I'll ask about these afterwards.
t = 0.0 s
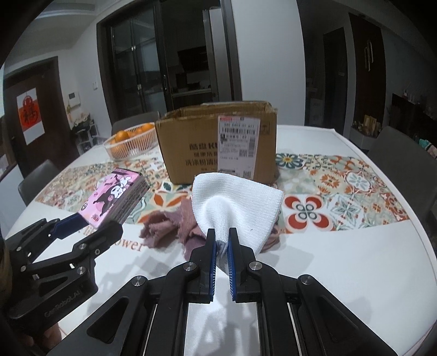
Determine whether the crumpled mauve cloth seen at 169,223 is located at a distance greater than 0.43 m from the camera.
No.
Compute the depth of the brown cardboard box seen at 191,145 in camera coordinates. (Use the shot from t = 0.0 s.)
0.316 m.
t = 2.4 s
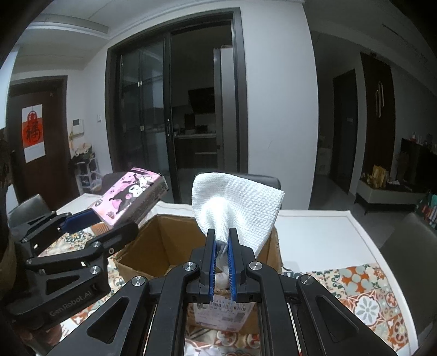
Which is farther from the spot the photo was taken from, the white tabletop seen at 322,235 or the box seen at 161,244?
The white tabletop.
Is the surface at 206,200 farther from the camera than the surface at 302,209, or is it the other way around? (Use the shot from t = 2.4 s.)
The surface at 302,209.
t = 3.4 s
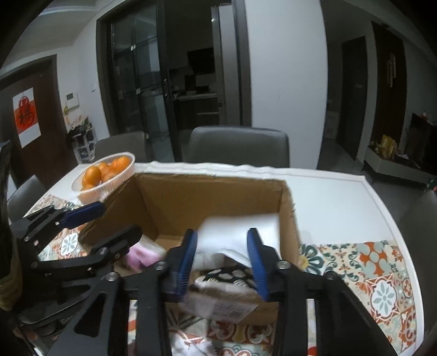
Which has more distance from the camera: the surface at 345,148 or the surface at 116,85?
The surface at 345,148.
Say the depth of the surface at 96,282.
0.065 m.
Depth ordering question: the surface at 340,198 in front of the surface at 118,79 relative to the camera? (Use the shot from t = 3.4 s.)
Yes.
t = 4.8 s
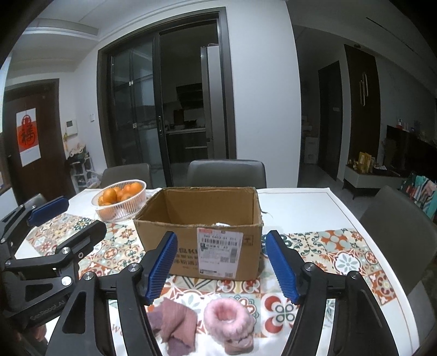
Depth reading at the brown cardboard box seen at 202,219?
0.428 m.
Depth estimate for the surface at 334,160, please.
2.494 m.
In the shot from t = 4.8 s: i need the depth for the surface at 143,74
1.355 m.
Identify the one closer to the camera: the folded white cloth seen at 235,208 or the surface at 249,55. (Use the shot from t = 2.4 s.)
The folded white cloth seen at 235,208.
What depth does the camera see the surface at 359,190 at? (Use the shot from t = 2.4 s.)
1.817 m.
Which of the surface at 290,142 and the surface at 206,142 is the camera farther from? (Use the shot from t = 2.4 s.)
The surface at 206,142.
